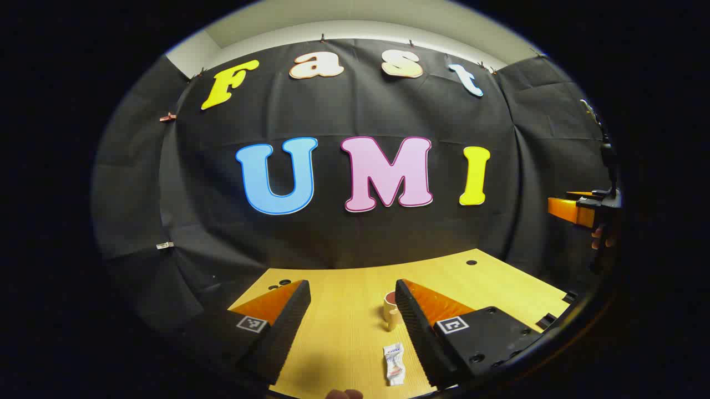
Q1. Determine whether pixel <313, 218> is located at a distance greater than 1500 mm from the camera.
A1. no

Q2. Now find how far pixel <331, 149> is from pixel <261, 317>. Use millimetres. Number only.
A2. 634

Q3. I need to know if pixel <405, 185> is closer than 390 mm to the camera.
A3. no

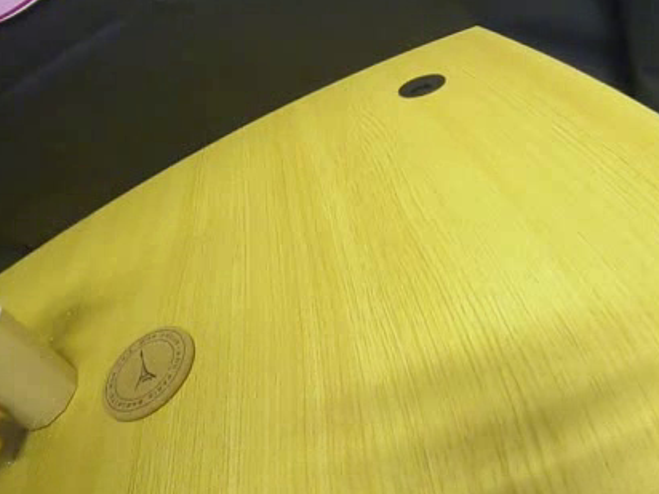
Q4. Determine whether pixel <445, 136> is located at a distance greater than 900 mm from the camera.
A4. no

Q5. Now find how far pixel <72, 402> is from pixel <411, 240>. Use millimetres. Number only.
A5. 310

Q6. I need to know if pixel <72, 402> is closer than 300 mm to the camera.
A6. no

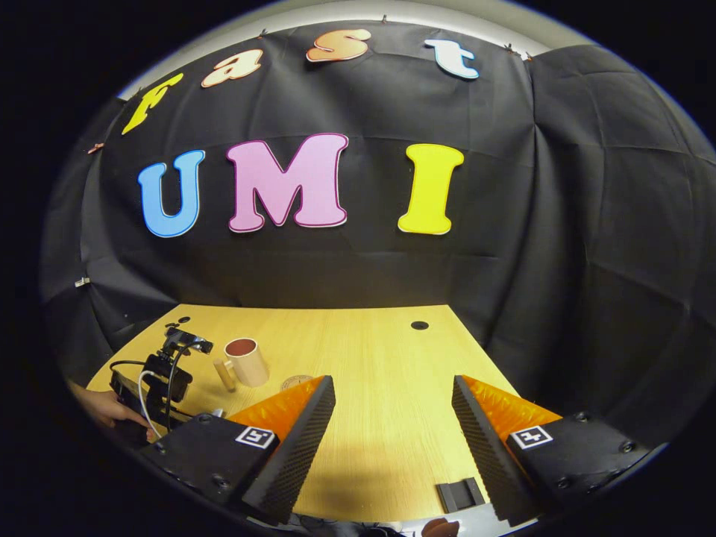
Q7. Determine whether pixel <250, 306> is located at a distance greater than 590 mm from the camera.
A7. yes

Q8. Now find how far pixel <250, 306> is from pixel <412, 365>. Use millimetres. Number only.
A8. 610

Q9. I need to know if pixel <412, 365> is closer than 300 mm to the camera.
A9. no

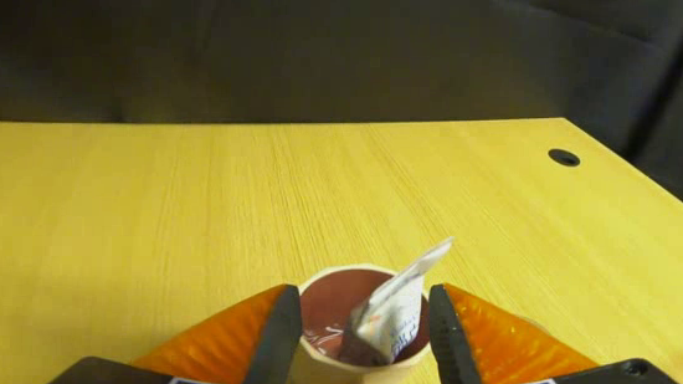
Q10. Determine whether pixel <537, 124> is located at a distance greater than 300 mm from the camera.
A10. yes

Q11. Now find how far pixel <291, 66> is from pixel <537, 124>. Use millimetres. Number only.
A11. 460

Q12. I need to know if pixel <363, 131> is closer than 970 mm to the camera.
A12. yes

